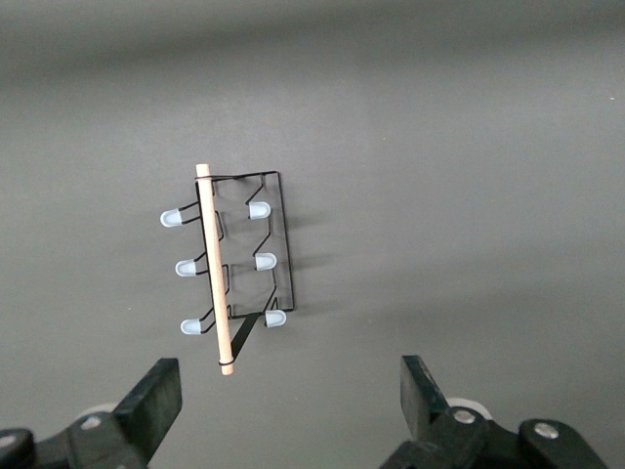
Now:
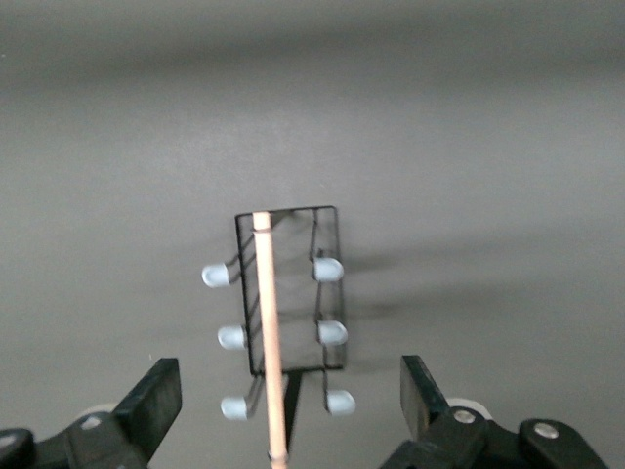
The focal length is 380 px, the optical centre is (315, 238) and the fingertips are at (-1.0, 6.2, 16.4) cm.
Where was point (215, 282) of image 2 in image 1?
[171, 224]
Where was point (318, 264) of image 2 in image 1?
[251, 205]
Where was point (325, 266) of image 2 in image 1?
[256, 207]
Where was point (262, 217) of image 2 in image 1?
[203, 167]
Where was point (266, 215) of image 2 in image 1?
[206, 165]
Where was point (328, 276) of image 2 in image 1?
[260, 215]
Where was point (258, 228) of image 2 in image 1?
[200, 175]
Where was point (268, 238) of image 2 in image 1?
[208, 184]
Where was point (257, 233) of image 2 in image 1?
[199, 179]
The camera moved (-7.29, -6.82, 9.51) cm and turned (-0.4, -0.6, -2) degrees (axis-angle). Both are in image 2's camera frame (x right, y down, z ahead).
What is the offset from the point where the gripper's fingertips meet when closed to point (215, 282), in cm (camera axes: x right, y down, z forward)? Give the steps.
In image 1: (171, 224)
Lens distortion: small
With the camera's turn undone = (171, 224) rotated by (0.4, 0.6, 2) degrees = (176, 216)
Shift in y = 216 - 282 = -66 px
Pixels from centre = 216 - 238 = -22 px
Depth = (focal length * move down - pixels from centre * move ahead) / shift = (380 * (-6.82) - (-22) * 9.51) / (-66) = (-2591.6 - (-209.22)) / (-66) = -2382.38 / (-66) = 36.1 cm
Right of the camera = (x - centre x) * depth / focal length = (215 - 315) * 36.1 / 380 = -9.5 cm
Down from the camera = (y - centre y) * depth / focal length = (282 - 238) * 36.1 / 380 = 4.2 cm
Offset = (right, down, depth) - fingertips = (-9.5, 4.2, 36.1) - (-1.0, 6.2, 16.4) = (-8.5, -2.0, 19.7) cm
If I closed now, would that point be between the fingertips? no
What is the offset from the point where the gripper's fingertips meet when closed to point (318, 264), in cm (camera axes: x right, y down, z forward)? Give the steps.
In image 1: (251, 205)
Lens distortion: small
With the camera's turn undone = (251, 205) rotated by (0.4, 0.6, 2) degrees = (256, 200)
Shift in y = 200 - 264 = -64 px
Pixels from centre = 200 - 238 = -38 px
Depth = (focal length * move down - pixels from centre * move ahead) / shift = (380 * (-6.82) - (-38) * 9.51) / (-64) = (-2591.6 - (-361.38)) / (-64) = -2230.22 / (-64) = 34.8 cm
Right of the camera = (x - centre x) * depth / focal length = (318 - 315) * 34.8 / 380 = 0.3 cm
Down from the camera = (y - centre y) * depth / focal length = (264 - 238) * 34.8 / 380 = 2.4 cm
Offset = (right, down, depth) - fingertips = (0.3, 2.4, 34.8) - (-1.0, 6.2, 16.4) = (1.3, -3.8, 18.4) cm
If I closed now, would that point be between the fingertips? no
